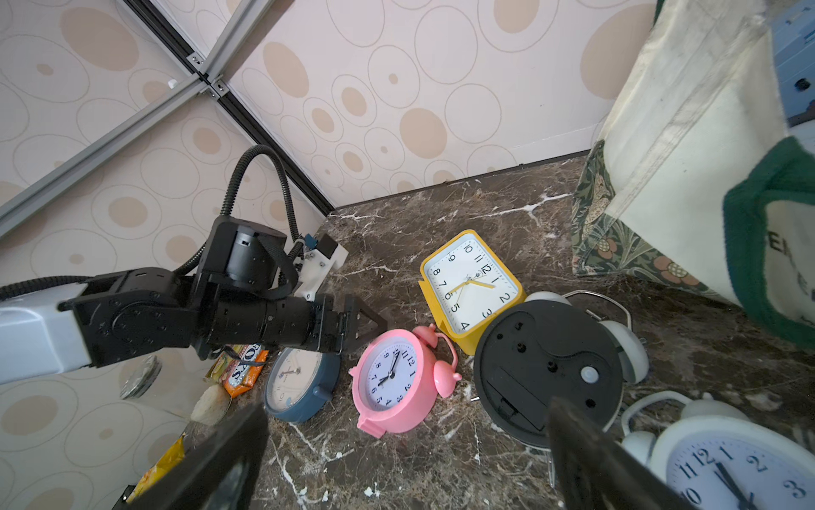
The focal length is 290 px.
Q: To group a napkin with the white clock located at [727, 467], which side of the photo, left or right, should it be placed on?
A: right
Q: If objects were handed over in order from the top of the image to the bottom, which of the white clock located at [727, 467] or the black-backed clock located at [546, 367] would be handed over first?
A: the black-backed clock
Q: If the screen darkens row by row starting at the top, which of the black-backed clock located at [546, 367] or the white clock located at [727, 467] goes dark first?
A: the black-backed clock
